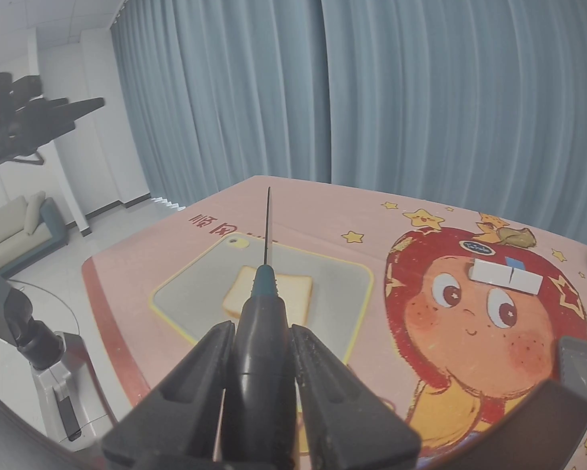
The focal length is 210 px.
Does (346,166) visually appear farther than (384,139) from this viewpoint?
Yes

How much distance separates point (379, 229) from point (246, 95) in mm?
1213

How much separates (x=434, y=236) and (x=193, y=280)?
393 millimetres

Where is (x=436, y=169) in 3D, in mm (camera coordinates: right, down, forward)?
(616, -265, 782)

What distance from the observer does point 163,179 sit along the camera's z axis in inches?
88.76

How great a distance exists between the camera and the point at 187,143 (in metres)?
1.624

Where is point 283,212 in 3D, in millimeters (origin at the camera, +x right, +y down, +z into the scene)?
(-20, -47, 437)

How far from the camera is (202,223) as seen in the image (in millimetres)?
420

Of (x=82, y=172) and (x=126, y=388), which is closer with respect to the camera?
(x=126, y=388)

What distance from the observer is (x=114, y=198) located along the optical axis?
250.7 centimetres

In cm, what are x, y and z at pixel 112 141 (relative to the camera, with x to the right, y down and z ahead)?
(-254.7, -132.3, 210.3)

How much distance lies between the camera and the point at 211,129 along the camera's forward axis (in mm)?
1383

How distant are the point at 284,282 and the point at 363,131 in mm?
879

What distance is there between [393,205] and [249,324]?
439mm

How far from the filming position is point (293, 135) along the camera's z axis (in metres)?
1.053

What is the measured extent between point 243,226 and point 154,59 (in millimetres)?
2216

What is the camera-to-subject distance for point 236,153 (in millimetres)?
1383

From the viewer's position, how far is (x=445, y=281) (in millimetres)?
244

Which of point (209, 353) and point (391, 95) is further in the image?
point (391, 95)

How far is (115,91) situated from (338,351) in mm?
3650

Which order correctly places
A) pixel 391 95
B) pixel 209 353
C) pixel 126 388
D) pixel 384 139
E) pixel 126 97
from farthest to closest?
pixel 126 97 → pixel 384 139 → pixel 391 95 → pixel 126 388 → pixel 209 353

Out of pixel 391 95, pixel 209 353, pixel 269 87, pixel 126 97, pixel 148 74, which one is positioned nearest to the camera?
pixel 209 353

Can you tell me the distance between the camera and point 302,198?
494 mm
